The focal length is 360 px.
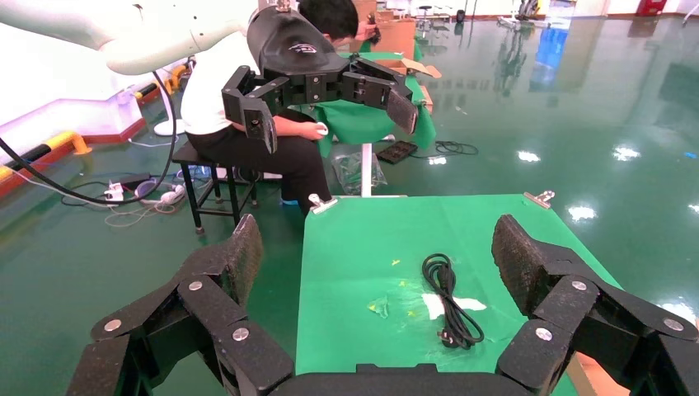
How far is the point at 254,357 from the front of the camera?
7.4cm

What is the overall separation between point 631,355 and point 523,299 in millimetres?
34

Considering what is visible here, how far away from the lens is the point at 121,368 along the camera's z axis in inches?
2.91

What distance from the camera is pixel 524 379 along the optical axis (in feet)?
0.222

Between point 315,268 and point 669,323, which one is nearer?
point 669,323

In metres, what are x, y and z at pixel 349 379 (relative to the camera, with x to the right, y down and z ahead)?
(-0.001, 0.034, 0.068)

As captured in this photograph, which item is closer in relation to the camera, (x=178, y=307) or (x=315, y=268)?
(x=178, y=307)

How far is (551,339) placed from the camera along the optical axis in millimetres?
77

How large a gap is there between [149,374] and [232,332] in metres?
0.029

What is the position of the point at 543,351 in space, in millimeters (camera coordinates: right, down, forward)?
(40, 31, 74)

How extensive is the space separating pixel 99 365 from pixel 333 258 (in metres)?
0.644

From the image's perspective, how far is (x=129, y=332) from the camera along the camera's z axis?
0.275 ft

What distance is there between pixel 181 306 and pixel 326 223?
2.336ft

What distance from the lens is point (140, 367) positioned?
8.5 centimetres

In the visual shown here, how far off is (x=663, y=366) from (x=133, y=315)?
0.123 meters

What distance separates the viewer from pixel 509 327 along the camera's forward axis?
573 millimetres

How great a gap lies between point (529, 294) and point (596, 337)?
24 mm

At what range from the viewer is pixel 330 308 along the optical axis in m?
0.609

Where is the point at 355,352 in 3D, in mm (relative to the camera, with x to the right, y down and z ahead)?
(6, 225, 535)

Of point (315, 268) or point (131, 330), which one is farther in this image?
point (315, 268)

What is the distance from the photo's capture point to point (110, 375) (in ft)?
0.235
